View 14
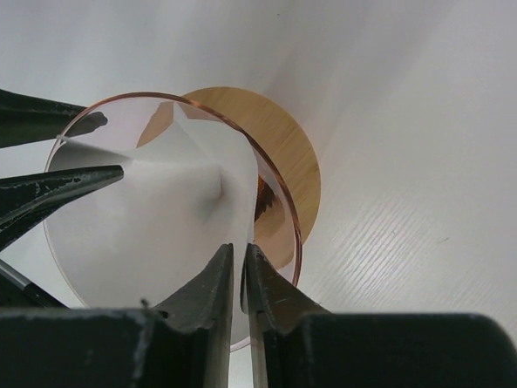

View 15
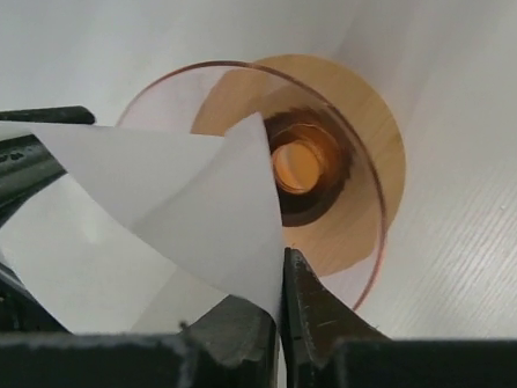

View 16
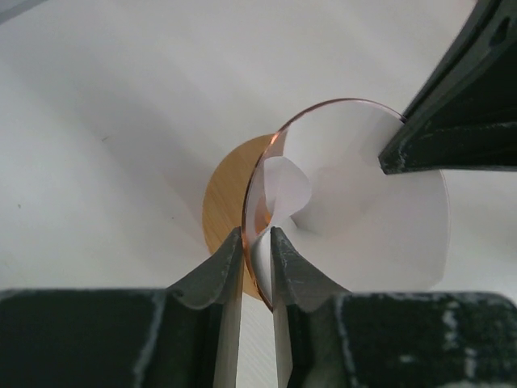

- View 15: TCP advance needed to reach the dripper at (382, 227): 6.2 centimeters
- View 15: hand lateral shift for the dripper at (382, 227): 5.7 centimeters right
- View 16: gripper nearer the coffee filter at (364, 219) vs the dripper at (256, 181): The dripper
